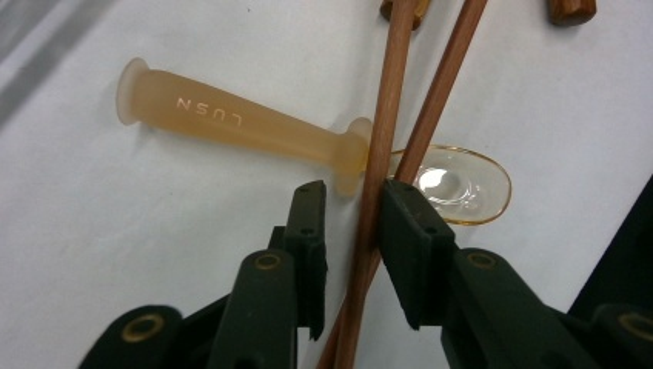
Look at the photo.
<question>the depth at the amber spoon located at 254,126, in centimeters? Roughly is fine. Reply in plain English.</question>
<answer>Close to 11 centimetres.</answer>
<question>the depth at the surface at 281,53, in centimeters? Roughly is fine. Reply in plain English.</question>
<answer>Close to 12 centimetres.</answer>
<question>the depth at the surface at 354,199, in centimeters? Roughly is fine. Reply in plain English.</question>
<answer>Close to 12 centimetres.</answer>
<question>the depth at the surface at 649,182, in centimeters? Roughly is fine. Reply in plain English.</question>
<answer>Close to 14 centimetres.</answer>
